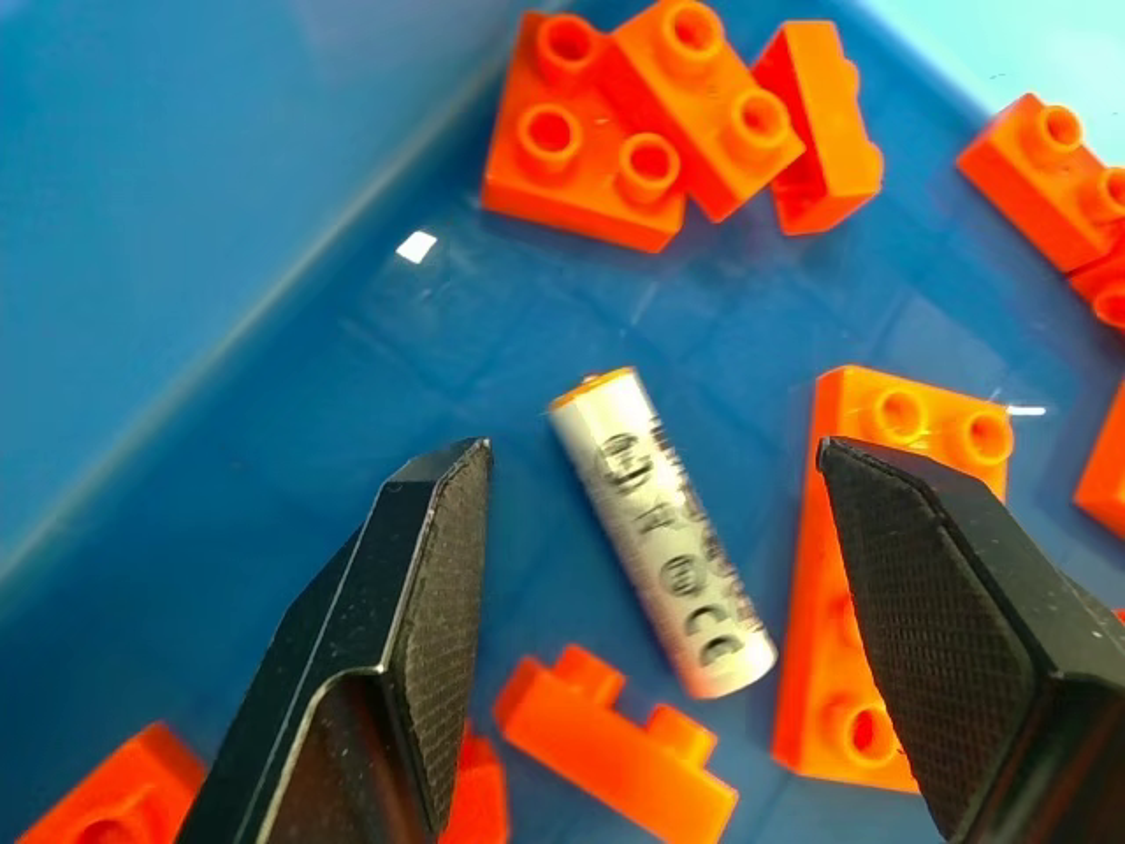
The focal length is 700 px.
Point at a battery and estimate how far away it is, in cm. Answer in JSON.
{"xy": [661, 535], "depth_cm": 10.2}
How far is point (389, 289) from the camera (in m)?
0.110
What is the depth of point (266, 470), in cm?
10.0
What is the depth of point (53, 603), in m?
0.091
